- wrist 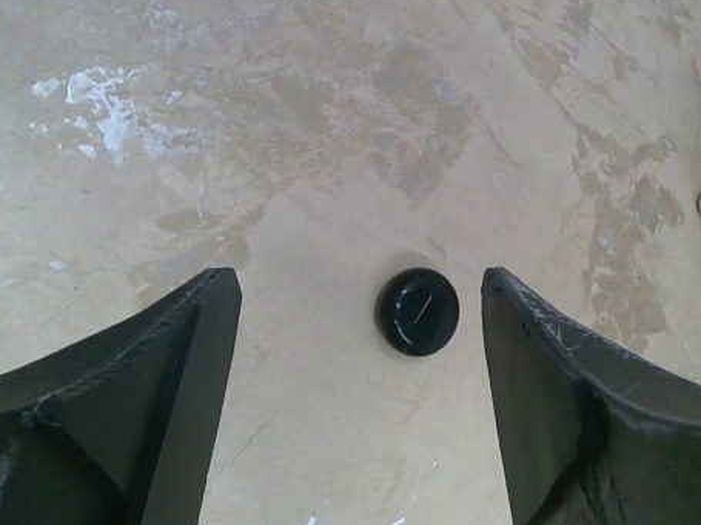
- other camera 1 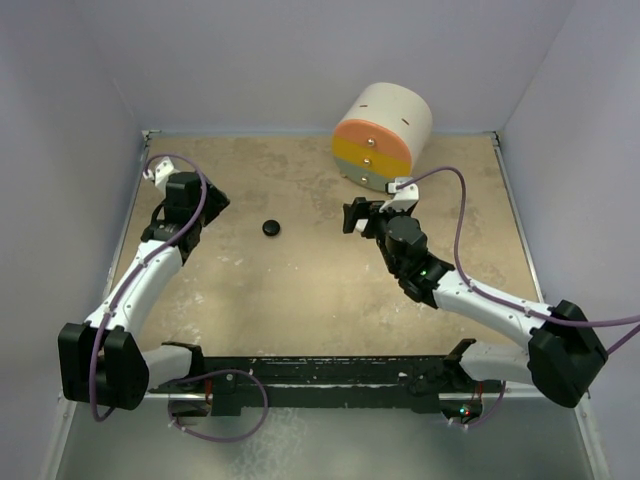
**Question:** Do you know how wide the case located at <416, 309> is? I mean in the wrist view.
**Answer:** 4.7 centimetres

